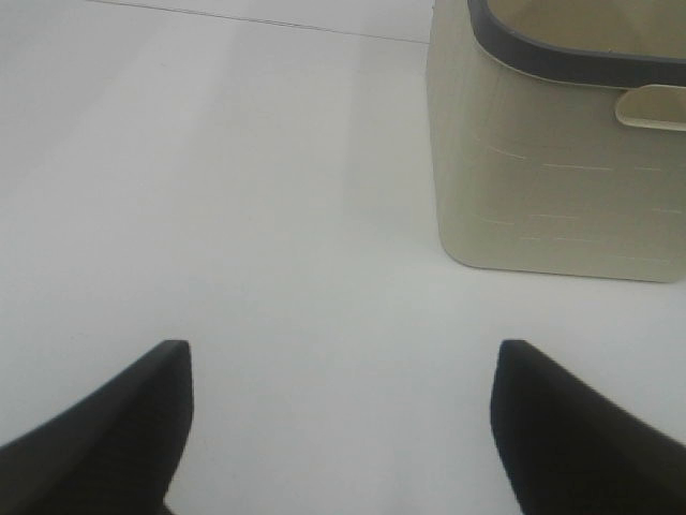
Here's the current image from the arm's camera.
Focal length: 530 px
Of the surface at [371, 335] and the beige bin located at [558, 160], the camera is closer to the beige bin located at [558, 160].
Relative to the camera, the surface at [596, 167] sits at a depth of 35.1cm.
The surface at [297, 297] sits 42.5cm from the camera.
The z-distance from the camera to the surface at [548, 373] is 10.0cm.
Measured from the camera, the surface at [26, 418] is 35.2cm away.
